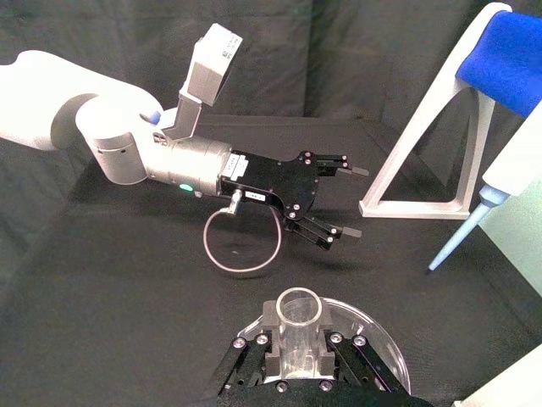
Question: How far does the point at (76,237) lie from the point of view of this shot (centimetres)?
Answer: 41.4

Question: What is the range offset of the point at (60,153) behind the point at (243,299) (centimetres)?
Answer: 46.1

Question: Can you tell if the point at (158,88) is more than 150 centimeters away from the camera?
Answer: no

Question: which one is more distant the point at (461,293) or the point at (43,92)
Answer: point at (461,293)

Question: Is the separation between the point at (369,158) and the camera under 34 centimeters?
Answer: no

